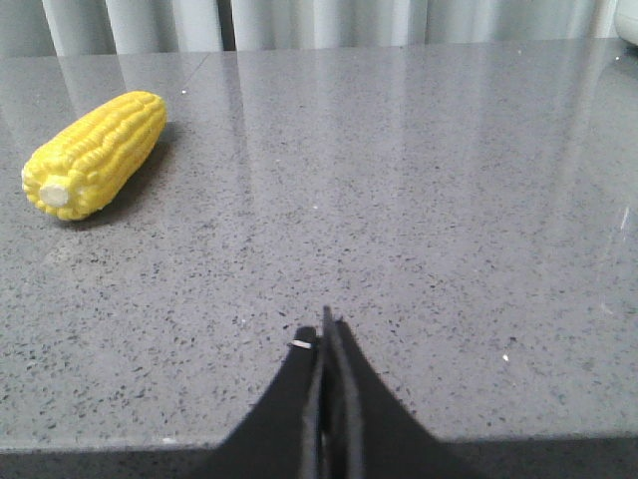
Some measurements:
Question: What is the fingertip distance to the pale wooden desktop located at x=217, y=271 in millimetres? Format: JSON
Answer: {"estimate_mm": null}

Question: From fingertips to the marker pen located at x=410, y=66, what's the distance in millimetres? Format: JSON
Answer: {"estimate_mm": null}

